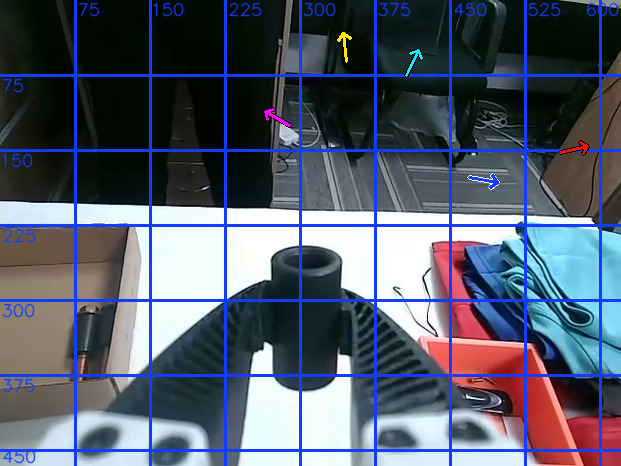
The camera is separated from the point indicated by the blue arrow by 196 centimeters.
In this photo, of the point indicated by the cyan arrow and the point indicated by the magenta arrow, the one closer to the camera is the point indicated by the magenta arrow.
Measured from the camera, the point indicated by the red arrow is 185 centimeters away.
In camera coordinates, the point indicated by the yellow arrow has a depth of 192 centimeters.
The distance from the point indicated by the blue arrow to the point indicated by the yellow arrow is 95 centimeters.
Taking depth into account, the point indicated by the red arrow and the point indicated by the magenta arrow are 151 centimeters apart.
